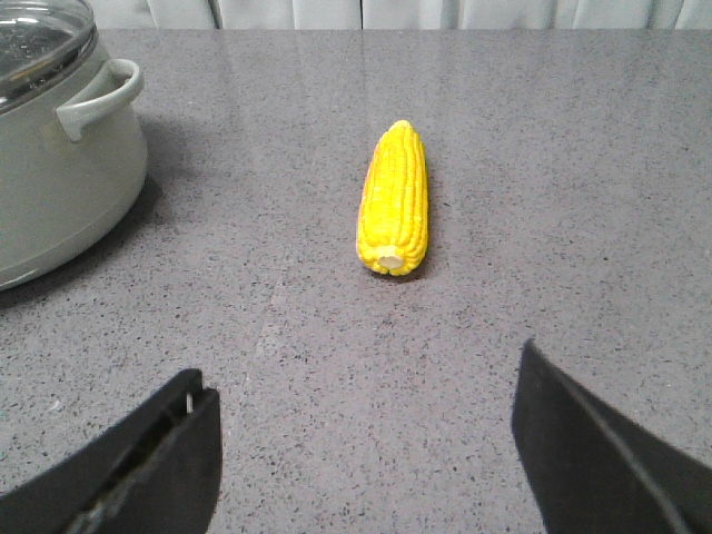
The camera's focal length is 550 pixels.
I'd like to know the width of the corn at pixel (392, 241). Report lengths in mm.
49mm
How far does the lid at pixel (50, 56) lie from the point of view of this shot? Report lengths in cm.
35.4cm
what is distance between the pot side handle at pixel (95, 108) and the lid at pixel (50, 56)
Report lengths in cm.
4.3cm
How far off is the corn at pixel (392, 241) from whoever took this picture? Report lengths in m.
0.375m
